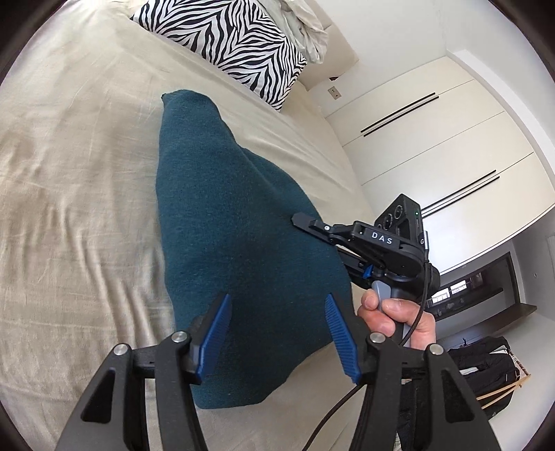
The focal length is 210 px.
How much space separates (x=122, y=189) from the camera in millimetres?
149

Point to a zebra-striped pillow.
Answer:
(225,41)

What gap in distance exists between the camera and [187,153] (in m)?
0.16

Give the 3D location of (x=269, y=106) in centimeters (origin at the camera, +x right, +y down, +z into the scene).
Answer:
(-2.8, -39.7, 54.1)

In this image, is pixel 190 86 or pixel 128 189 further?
pixel 190 86

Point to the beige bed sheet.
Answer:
[76, 173]

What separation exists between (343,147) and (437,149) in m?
0.93

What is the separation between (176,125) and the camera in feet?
0.56

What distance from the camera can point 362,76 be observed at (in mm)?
1532

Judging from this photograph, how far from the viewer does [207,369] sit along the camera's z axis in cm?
6.8

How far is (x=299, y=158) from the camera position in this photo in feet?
1.66

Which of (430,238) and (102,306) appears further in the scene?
(430,238)

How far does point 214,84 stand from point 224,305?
1.489 feet

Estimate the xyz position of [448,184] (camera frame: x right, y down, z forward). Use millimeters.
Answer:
(1376, -458, 1272)

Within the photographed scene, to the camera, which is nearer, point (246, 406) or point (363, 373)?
point (363, 373)

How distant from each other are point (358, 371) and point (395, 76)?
2.63m

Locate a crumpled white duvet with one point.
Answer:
[305, 31]

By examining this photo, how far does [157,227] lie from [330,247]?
0.18m

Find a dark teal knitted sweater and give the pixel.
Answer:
(239, 236)

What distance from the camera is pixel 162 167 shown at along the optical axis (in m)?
0.16

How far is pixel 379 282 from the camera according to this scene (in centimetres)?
21.5
